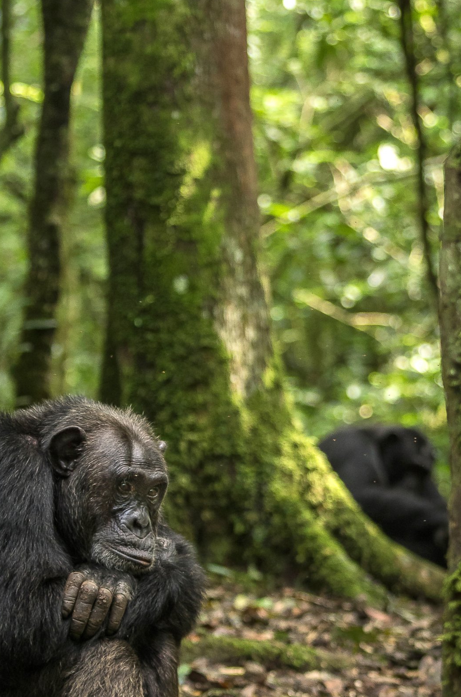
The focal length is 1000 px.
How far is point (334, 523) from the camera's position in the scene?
695 centimetres

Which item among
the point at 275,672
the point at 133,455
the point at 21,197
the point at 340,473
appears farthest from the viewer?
the point at 21,197

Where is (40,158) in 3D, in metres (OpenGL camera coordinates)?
(-1.76, 1.76, -9.18)

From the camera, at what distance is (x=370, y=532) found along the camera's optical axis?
716 centimetres

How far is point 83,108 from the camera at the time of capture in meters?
16.6

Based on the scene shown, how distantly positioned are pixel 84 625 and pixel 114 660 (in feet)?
0.58

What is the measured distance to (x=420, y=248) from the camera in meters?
14.5

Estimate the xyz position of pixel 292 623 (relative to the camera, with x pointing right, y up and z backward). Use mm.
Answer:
(386, -1704, -6195)

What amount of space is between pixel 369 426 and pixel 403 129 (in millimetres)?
6603

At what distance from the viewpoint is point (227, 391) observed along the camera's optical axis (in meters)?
6.55

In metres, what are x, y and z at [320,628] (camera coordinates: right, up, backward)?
(0.55, -1.73, -6.17)

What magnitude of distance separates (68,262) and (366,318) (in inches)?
277

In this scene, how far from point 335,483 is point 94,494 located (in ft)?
10.2

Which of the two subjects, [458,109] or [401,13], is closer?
[401,13]

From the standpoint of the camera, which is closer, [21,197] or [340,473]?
[340,473]

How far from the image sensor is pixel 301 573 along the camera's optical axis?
665 centimetres

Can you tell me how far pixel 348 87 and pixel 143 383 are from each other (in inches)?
427

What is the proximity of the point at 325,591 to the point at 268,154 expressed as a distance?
384 inches

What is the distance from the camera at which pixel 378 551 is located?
23.4ft

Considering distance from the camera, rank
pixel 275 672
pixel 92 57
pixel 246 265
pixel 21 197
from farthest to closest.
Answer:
pixel 92 57, pixel 21 197, pixel 246 265, pixel 275 672

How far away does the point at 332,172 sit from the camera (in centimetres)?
1604

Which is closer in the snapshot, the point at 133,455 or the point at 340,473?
the point at 133,455

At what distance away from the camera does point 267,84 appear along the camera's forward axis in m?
18.1
